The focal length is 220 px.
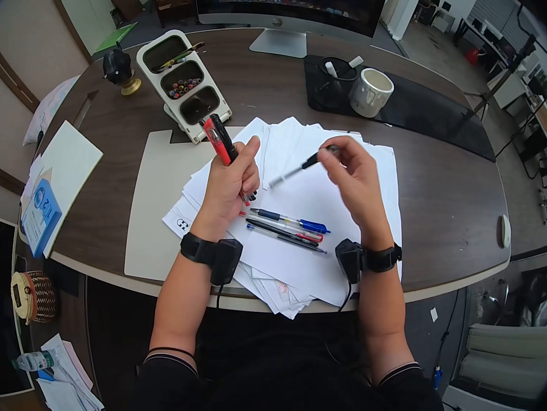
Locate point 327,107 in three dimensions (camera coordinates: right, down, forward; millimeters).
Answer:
(130, -232, 472)

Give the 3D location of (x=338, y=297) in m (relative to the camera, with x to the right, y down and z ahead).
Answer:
(0.115, 0.160, 0.346)

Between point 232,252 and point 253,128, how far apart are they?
0.261 meters

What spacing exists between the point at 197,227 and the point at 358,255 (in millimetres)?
231

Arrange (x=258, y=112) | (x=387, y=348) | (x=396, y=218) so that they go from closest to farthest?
(x=387, y=348) < (x=396, y=218) < (x=258, y=112)

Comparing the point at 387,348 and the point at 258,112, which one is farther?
the point at 258,112

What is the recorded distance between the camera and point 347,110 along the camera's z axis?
0.479 m

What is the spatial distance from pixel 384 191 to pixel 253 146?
0.280 meters

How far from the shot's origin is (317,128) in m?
0.431

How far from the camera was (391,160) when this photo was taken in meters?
0.415

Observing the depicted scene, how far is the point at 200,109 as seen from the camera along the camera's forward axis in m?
0.421

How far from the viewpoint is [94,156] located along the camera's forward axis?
1.312ft

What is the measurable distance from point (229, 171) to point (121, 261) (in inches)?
11.23

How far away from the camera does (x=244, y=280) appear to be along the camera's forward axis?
345 mm

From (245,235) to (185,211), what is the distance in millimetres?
121

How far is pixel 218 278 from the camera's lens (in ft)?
0.980

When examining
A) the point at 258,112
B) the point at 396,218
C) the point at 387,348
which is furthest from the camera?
the point at 258,112

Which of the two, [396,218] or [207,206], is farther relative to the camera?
[396,218]

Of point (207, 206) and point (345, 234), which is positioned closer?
point (207, 206)

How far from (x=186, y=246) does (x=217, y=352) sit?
0.990 feet

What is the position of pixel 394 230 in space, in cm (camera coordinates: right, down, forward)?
(24.2, 4.8, 38.6)

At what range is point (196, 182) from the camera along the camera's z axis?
39.1 cm

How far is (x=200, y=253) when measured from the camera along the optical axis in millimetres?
292
